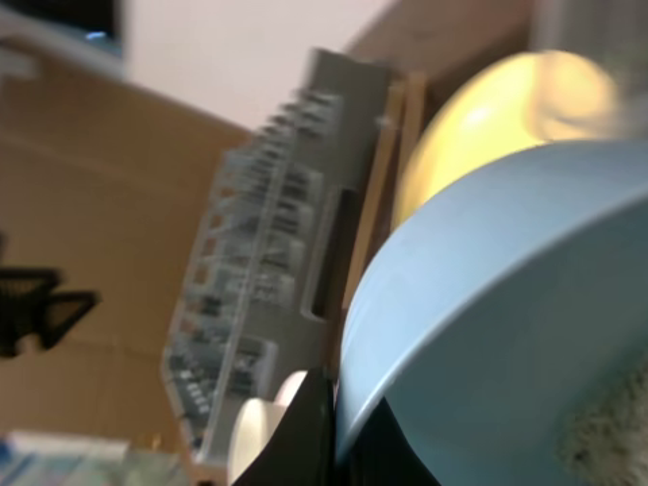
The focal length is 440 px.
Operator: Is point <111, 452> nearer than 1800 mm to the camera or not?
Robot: Yes.
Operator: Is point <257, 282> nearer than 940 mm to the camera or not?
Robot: Yes.
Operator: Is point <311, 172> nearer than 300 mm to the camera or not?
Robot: No.
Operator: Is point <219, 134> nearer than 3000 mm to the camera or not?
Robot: Yes.
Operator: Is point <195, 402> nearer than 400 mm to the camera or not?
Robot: No.
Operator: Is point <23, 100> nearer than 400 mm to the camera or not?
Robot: No.
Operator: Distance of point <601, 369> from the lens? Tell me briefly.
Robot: Roughly 126 mm.
